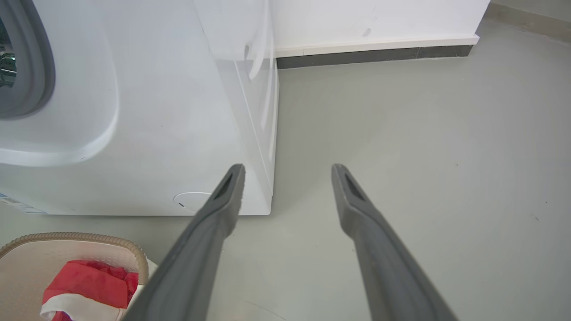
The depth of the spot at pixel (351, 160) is 54.2 cm.
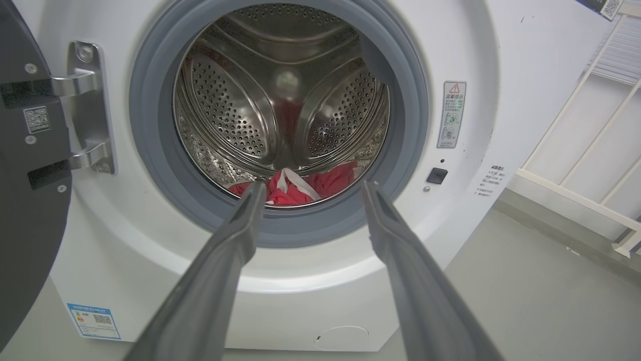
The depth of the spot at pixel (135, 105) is 25.4 cm.
